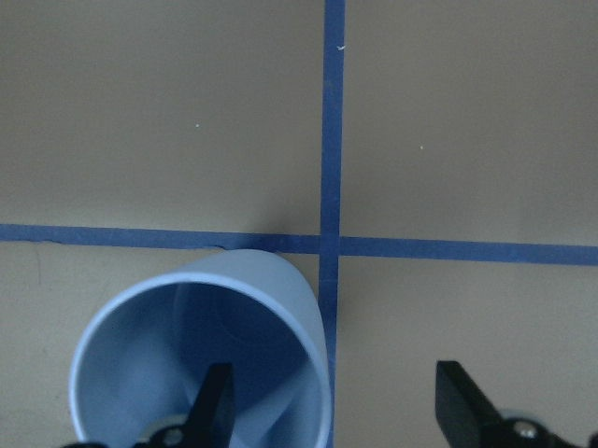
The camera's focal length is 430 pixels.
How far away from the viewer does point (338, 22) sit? 8.2 inches
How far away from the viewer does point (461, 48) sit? 8.1 inches
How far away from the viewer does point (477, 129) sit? 8.2 inches
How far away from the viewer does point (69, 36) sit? 8.6 inches
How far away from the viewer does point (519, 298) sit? 8.5 inches
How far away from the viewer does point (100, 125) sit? 8.8 inches
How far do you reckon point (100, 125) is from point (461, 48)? 7.2 inches
